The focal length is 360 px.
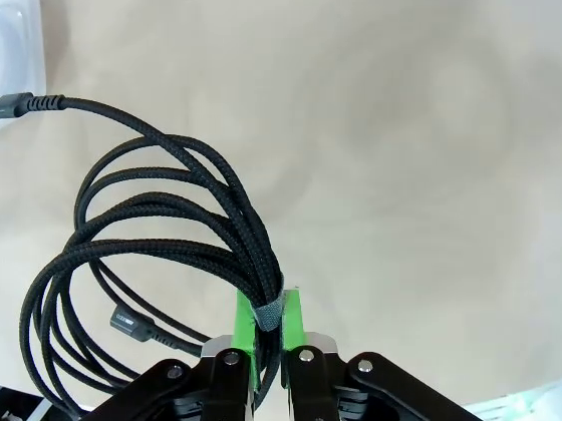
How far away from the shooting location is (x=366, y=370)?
0.332ft

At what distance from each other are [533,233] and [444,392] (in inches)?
7.22

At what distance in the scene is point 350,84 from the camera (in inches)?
9.81

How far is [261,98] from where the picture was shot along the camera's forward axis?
0.258m

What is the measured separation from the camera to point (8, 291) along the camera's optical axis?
0.339m

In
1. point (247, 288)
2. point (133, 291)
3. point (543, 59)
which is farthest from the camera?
point (133, 291)

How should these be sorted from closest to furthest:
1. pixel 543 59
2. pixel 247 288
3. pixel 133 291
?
1. pixel 247 288
2. pixel 543 59
3. pixel 133 291

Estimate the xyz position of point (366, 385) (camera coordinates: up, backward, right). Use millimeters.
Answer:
(-51, -96, 25)

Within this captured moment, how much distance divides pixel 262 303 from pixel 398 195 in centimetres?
17.0

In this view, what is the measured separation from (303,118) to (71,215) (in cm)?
22.6

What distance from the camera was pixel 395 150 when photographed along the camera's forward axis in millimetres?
259

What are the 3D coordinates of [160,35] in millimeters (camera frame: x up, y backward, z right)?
(137, -250, -93)

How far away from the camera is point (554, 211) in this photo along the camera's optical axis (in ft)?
0.840

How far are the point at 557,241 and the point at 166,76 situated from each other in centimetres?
36.4

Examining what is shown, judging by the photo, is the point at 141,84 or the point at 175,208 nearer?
the point at 175,208

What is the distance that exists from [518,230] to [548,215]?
35 mm

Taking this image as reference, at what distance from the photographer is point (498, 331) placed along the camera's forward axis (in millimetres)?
293

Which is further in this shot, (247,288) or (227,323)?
(227,323)

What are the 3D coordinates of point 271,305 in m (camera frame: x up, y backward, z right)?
(-0.036, -0.135, -0.004)

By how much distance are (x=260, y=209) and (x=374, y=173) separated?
9.2 cm

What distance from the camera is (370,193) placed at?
27.0 cm

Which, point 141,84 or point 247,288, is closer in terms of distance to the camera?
point 247,288

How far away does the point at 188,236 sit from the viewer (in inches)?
11.59
